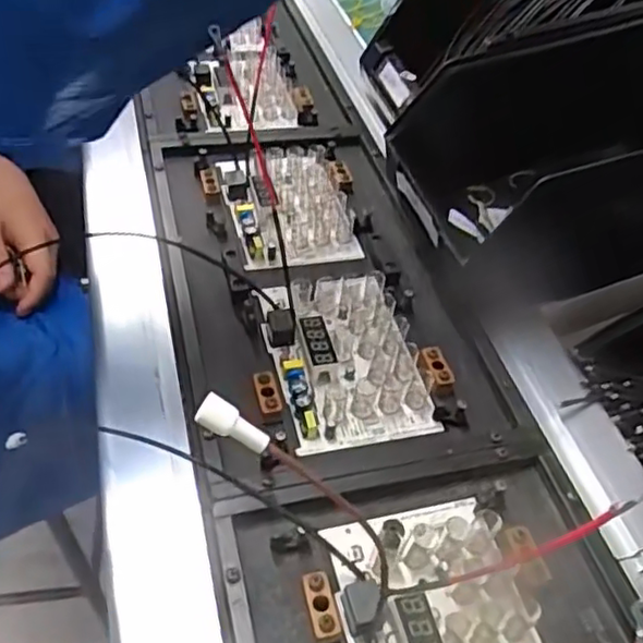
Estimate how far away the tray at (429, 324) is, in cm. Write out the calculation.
Edge pixels: (166, 160), (540, 453)
Physical size ~ 33.3 cm
Size in pixels = sqrt((540 - 166)**2 + (453 - 160)**2) = 475 px
Focal length ~ 670 px
Distance from the camera = focal length * physical size / size in pixels = 670 * 33.3 / 475 = 47.0 cm
